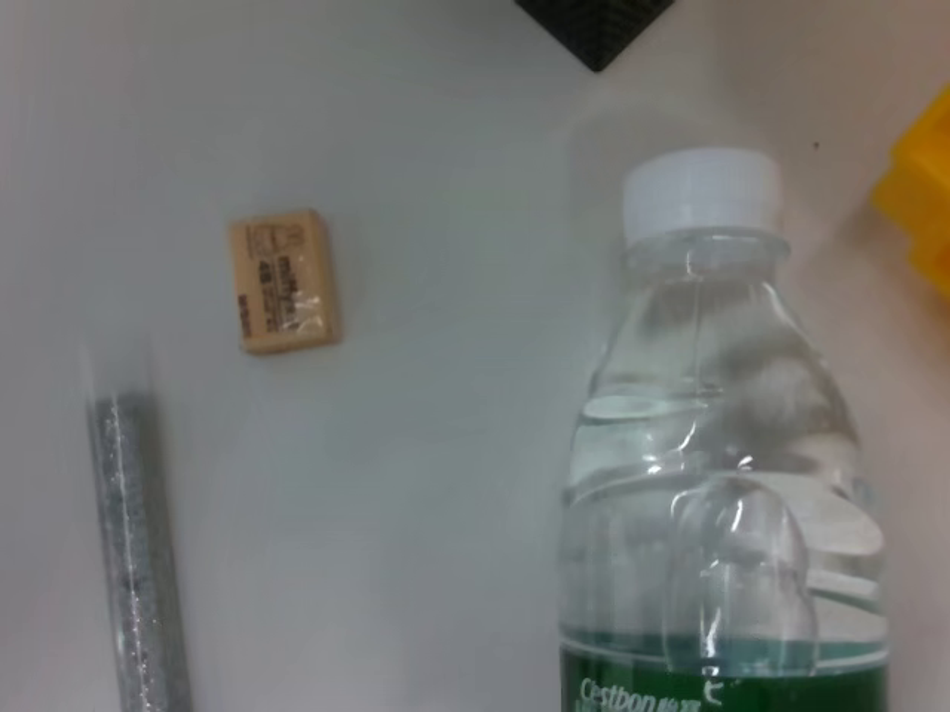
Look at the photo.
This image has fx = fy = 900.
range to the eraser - 0.212 m
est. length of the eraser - 0.033 m
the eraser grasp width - 0.023 m
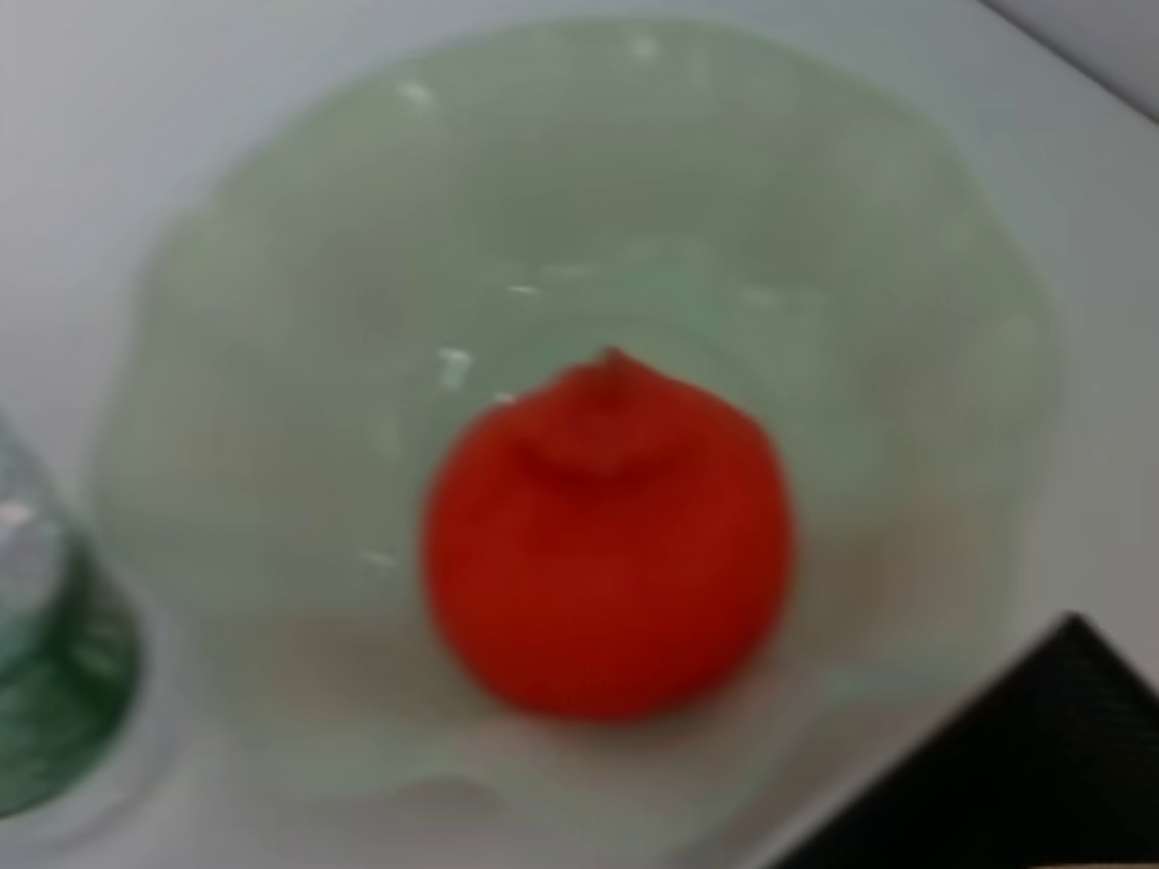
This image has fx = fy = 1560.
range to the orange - 0.332 m
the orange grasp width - 0.084 m
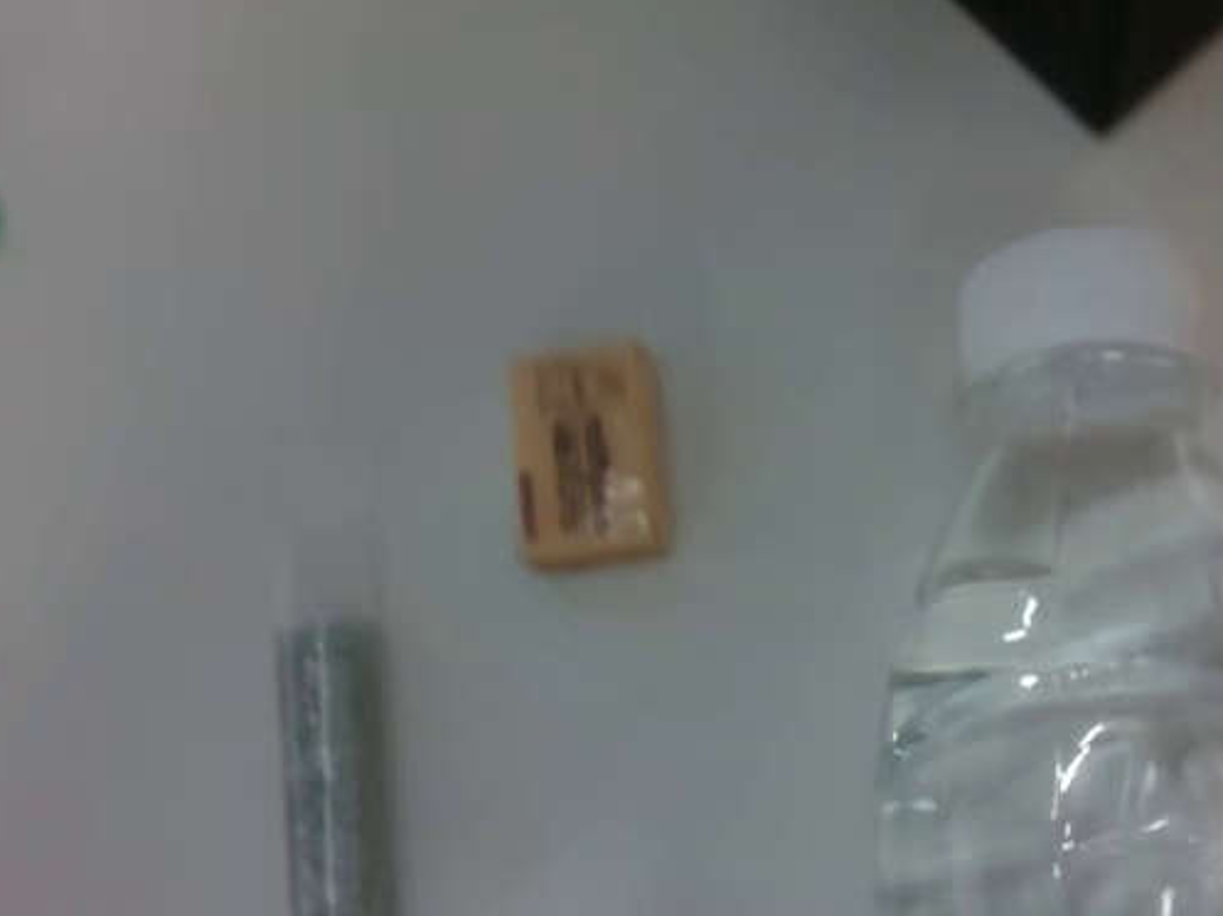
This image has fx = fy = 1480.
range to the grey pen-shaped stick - 0.218 m
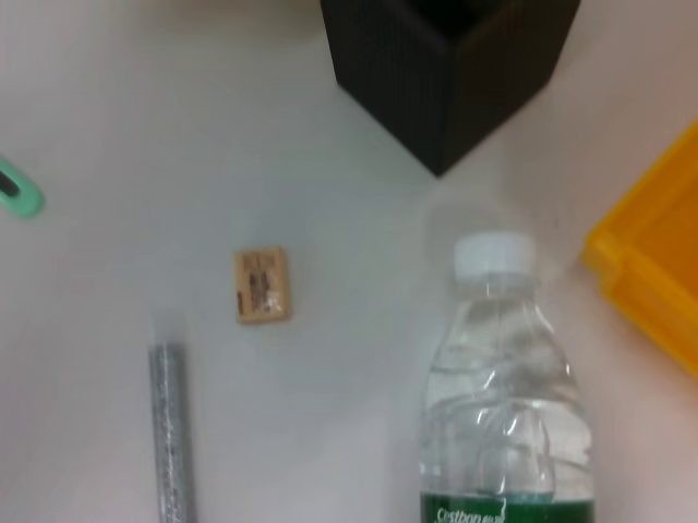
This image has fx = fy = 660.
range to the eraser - 0.283 m
